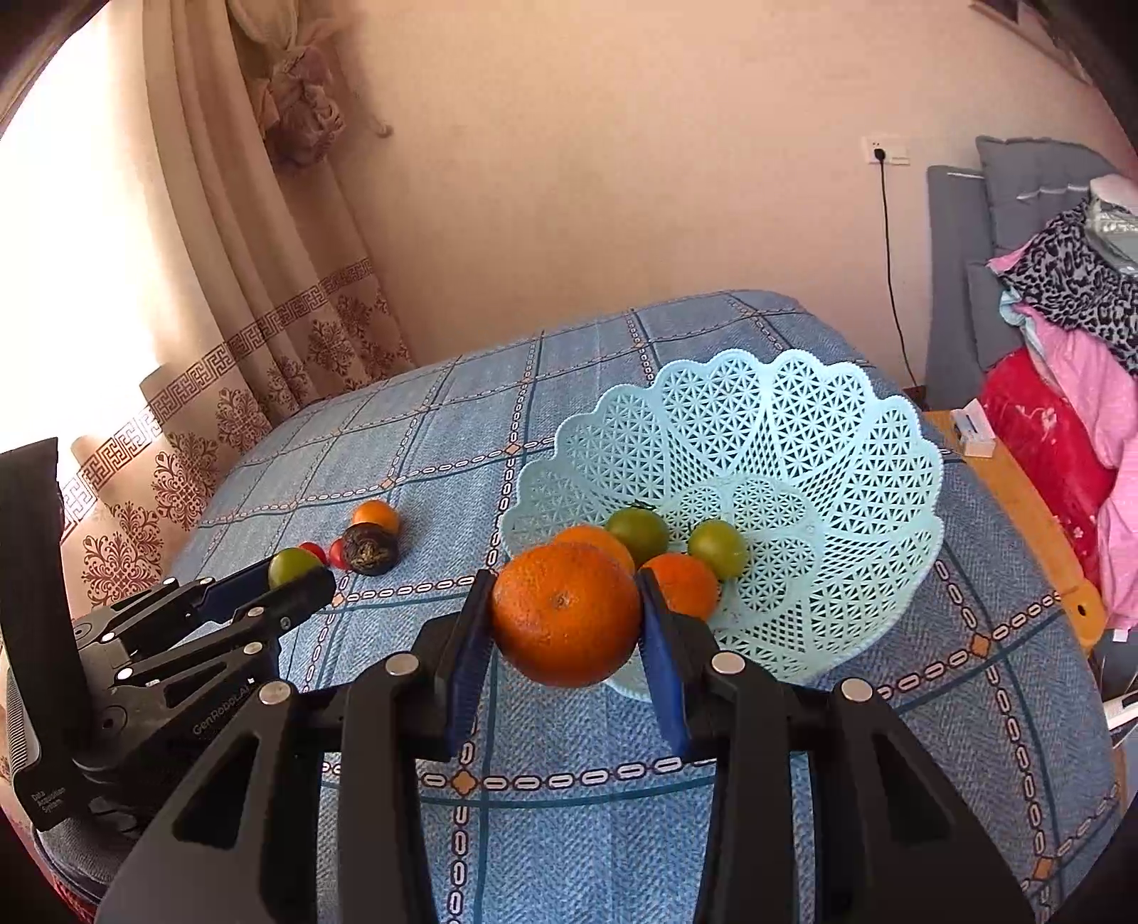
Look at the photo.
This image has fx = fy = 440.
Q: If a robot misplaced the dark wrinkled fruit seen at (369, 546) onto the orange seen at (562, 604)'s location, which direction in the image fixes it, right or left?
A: left
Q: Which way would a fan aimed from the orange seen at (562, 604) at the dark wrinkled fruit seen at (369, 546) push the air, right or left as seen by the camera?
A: left
